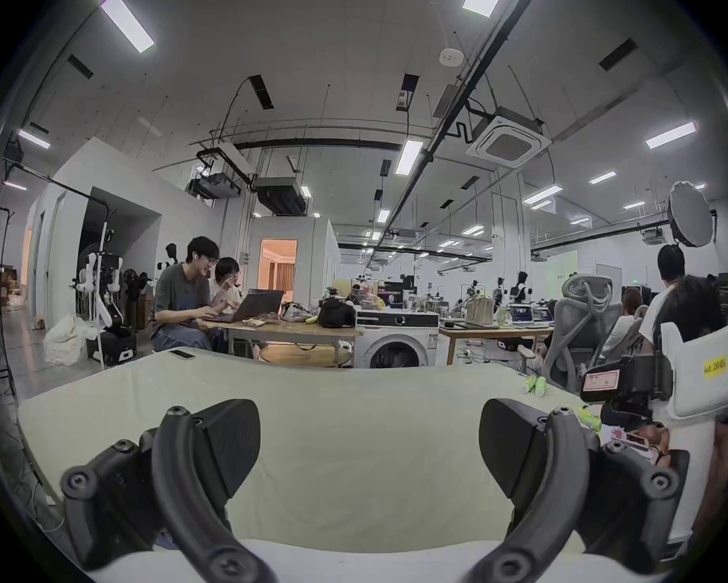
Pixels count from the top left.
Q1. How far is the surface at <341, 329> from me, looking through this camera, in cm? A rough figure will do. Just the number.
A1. 138

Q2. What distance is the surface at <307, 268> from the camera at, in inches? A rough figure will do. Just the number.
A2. 249

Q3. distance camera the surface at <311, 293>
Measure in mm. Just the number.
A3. 6342

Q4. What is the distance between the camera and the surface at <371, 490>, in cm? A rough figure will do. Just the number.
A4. 33

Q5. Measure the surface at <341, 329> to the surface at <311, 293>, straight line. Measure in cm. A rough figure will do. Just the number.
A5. 515

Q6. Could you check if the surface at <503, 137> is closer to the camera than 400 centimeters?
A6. Yes

